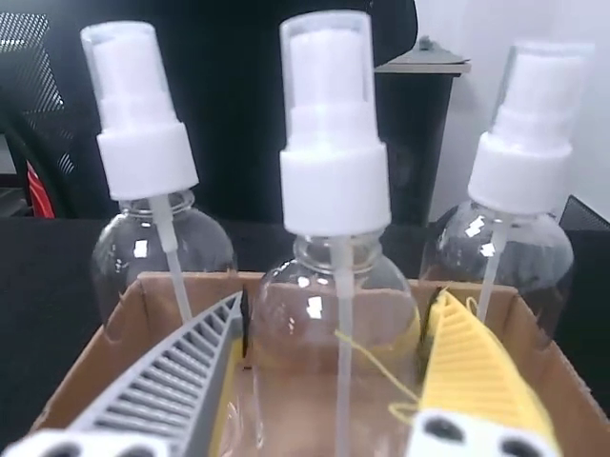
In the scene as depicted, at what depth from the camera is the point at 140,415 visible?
0.265 feet

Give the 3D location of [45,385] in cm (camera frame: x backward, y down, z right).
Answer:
(-19.9, 7.5, -11.4)

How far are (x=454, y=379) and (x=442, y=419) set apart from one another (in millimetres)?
20

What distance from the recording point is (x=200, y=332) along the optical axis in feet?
0.349

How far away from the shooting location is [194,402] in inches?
3.41

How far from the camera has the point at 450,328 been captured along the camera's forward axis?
0.348 ft

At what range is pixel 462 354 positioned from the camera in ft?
0.321

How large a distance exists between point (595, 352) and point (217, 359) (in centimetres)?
21.3

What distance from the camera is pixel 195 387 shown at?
90 millimetres

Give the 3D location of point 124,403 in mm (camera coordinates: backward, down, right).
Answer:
(-82, 34, -32)

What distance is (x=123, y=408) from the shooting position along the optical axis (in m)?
0.081

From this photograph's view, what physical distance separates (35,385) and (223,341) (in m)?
0.146

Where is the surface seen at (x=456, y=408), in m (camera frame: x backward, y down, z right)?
(-0.085, 0.037, 0.032)

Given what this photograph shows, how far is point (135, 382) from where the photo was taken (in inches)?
3.41

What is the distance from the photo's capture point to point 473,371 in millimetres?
93

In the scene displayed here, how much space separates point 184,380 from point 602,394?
0.201 metres
